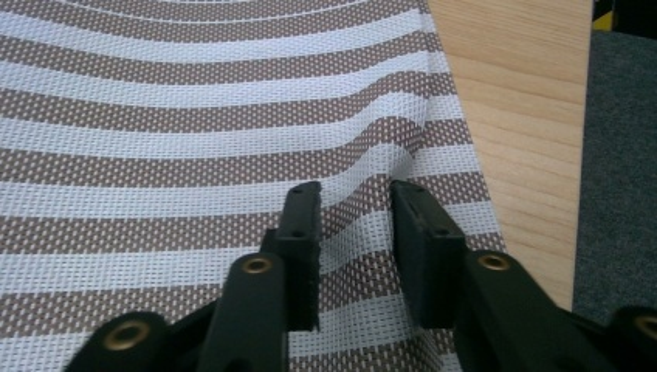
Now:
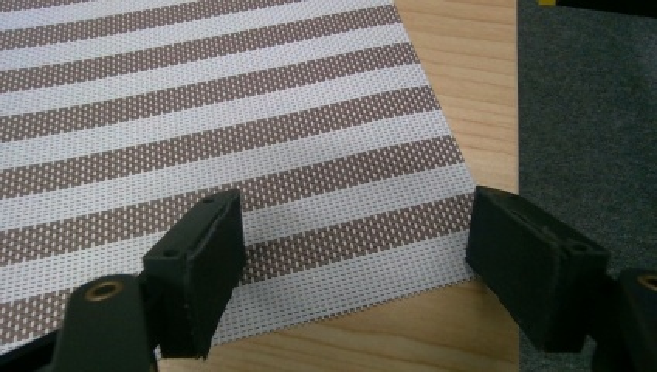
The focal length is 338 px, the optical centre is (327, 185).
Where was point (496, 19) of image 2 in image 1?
[562, 93]
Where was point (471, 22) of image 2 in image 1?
[534, 94]
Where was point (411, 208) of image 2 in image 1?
hidden
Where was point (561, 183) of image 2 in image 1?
[596, 221]
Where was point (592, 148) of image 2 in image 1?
[635, 187]
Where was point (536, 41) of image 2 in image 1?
hidden
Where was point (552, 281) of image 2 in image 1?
on the gripper
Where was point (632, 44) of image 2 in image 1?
out of view
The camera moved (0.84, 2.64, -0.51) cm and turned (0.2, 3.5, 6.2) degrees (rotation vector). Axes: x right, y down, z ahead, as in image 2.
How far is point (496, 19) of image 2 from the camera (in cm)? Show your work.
Match in image 1: (562, 93)
Lens distortion: small
Without the rotation = (562, 93) rotated by (-0.2, -3.5, -6.2) degrees = (522, 75)
Shift in y = 75 - 19 = 56 px
Pixels from centre = 75 - 185 = -110 px
Depth = (focal length · move down - pixels from centre · move ahead) / shift = (338 · 2.64 - (-110) · (-0.51)) / 56 = (892.32 - 56.1) / 56 = 836.22 / 56 = 14.9 cm
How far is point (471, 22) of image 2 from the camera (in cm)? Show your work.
Match in image 1: (534, 94)
Lens distortion: small
Without the rotation = (534, 94) rotated by (-0.2, -3.5, -6.2) degrees = (496, 78)
Shift in y = 78 - 22 = 56 px
Pixels from centre = 78 - 185 = -107 px
Depth = (focal length · move down - pixels from centre · move ahead) / shift = (338 · 2.64 - (-107) · (-0.51)) / 56 = (892.32 - 54.57) / 56 = 837.75 / 56 = 15.0 cm
